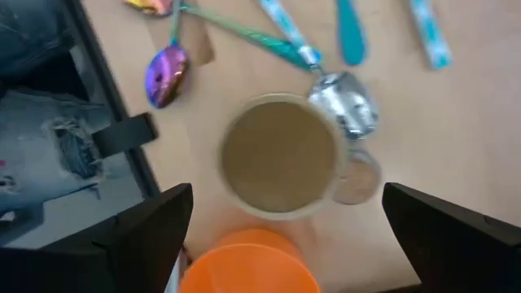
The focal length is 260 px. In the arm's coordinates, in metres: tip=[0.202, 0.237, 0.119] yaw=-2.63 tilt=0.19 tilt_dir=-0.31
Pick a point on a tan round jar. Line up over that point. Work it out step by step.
Tan round jar: pixel (281, 155)
Going straight down, the gripper lands at: (288, 185)
Gap right in the picture ≈ -0.004 m
Gap up in the picture ≈ 0.014 m
Picture right, in the arm's axes = (cos(yaw), sin(yaw)) = (cos(-2.63), sin(-2.63)) = (-0.872, -0.490)
Picture up, in the arm's axes = (-sin(yaw), cos(yaw)) = (0.490, -0.872)
Move = gap right × picture right + gap up × picture up = -0.004 × (-0.872, -0.490) + 0.014 × (0.490, -0.872) = (0.010, -0.010) m
New position = tip + move = (0.202, 0.237) + (0.010, -0.010) = (0.212, 0.227) m
Length of the move = √(0.010² + (-0.010)²) = 0.014 m
Lined up to begin with (within 0.02 m)? 0.014 < 0.02, so yes
